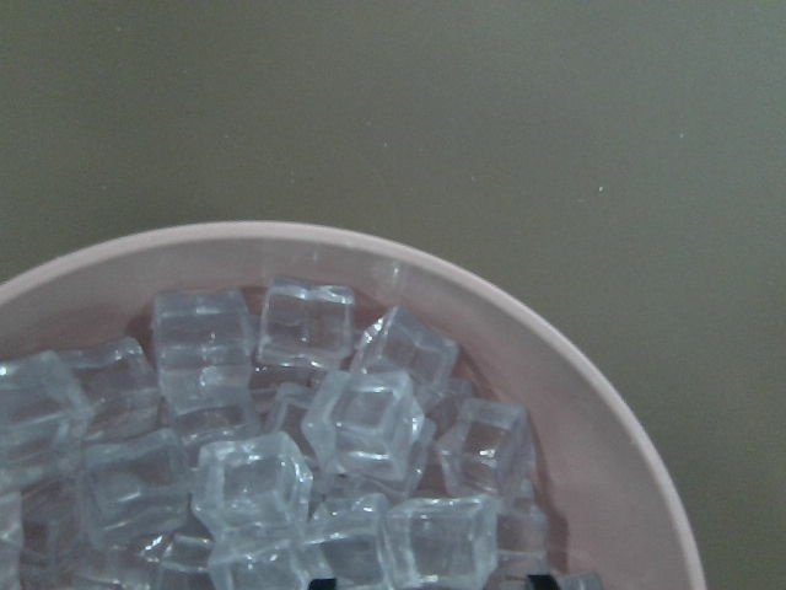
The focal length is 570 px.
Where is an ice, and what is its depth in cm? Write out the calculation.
Pixel: (135, 478)
Endpoints: (123, 442), (145, 534)
Apparent span = sqrt((145 - 123)^2 + (534 - 442)^2) = 95 px
Physical span ≈ 2.7 cm
Distance from the camera = focal length * physical span / apparent span = 570 * 2.7 / 95 = 16.2 cm
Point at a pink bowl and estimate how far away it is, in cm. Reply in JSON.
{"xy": [615, 509], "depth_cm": 21.0}
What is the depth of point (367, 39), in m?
0.22
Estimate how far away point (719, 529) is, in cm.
22.6
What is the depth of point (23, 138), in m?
0.20
